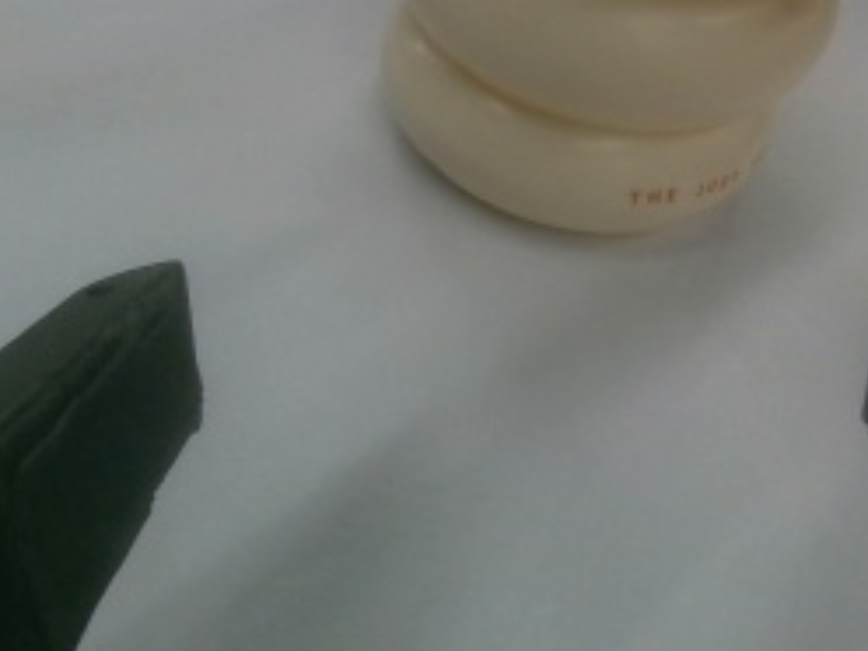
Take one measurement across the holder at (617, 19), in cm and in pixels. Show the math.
True size ~ 9.6 cm
Edge pixels: (393, 29), (831, 29)
Size in the image = 831 - 393 = 438 px
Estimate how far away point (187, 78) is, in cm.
20.5
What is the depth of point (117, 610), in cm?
12.1
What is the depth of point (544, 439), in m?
0.153
